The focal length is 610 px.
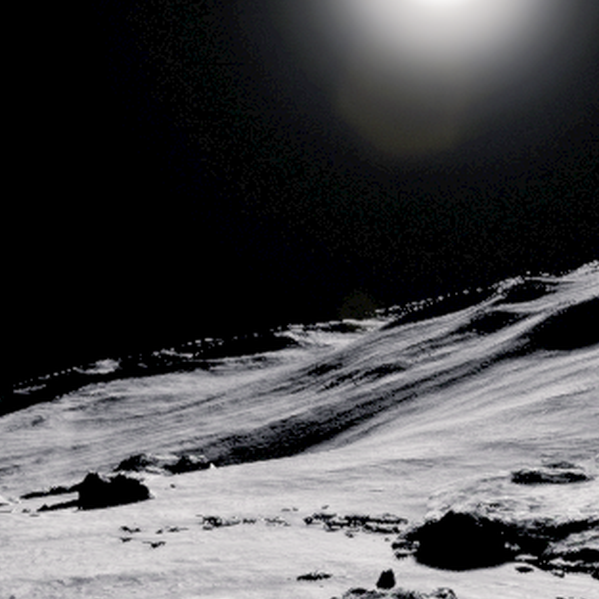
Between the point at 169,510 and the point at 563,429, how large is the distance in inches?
1539

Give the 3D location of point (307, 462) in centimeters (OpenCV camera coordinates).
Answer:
(93, 1807, 6397)

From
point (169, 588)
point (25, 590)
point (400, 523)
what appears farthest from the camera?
point (400, 523)

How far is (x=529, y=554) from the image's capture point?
73.6 feet

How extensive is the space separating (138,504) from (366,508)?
18.6 m

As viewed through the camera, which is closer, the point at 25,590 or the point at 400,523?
the point at 25,590

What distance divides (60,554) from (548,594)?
21976 millimetres

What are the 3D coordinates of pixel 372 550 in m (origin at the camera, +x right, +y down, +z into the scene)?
(3.10, 10.76, 24.28)

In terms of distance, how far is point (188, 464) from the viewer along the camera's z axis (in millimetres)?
77017

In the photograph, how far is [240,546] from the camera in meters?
25.9

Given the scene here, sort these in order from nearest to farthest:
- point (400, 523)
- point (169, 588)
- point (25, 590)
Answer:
1. point (169, 588)
2. point (25, 590)
3. point (400, 523)

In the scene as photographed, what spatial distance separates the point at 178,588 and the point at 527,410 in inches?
2579

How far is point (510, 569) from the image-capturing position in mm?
19830

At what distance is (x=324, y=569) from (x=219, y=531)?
12636mm

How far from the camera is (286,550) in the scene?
24399mm

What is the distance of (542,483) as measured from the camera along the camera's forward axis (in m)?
35.0

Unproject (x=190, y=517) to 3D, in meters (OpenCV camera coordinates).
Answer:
(-6.72, 13.81, 36.60)

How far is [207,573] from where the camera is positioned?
2078 cm

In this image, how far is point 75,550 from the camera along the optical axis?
91.7 ft

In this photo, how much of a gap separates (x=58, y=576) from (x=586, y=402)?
63505 millimetres

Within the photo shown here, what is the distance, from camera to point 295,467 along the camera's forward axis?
60.1 metres
